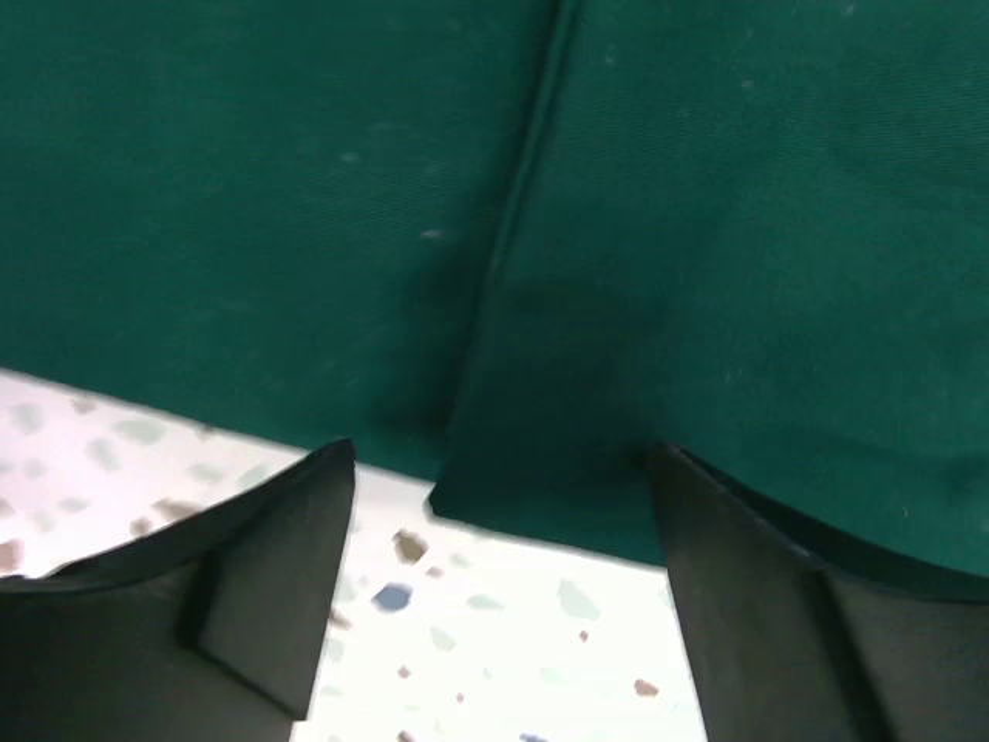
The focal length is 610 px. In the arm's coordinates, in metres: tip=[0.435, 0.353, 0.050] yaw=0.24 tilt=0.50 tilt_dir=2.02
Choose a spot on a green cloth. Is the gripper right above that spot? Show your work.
Green cloth: pixel (510, 243)
Where the gripper would land: (505, 435)
Offset right in the picture ≈ 0.002 m
Offset up in the picture ≈ 0.049 m
Picture right, in the arm's axes = (cos(yaw), sin(yaw)) = (cos(0.24), sin(0.24)) = (0.971, 0.238)
Picture up, in the arm's axes = (-sin(yaw), cos(yaw)) = (-0.238, 0.971)
Move = offset right · picture right + offset up · picture up = 0.002 · (0.971, 0.238) + 0.049 · (-0.238, 0.971) = (-0.010, 0.048) m
New position = tip + move = (0.435, 0.353) + (-0.010, 0.048) = (0.425, 0.401) m
Length of the move = √((-0.010)² + 0.048²) = 0.049 m
Lined up (within 0.02 m)? 0.049 ≥ 0.02, so no
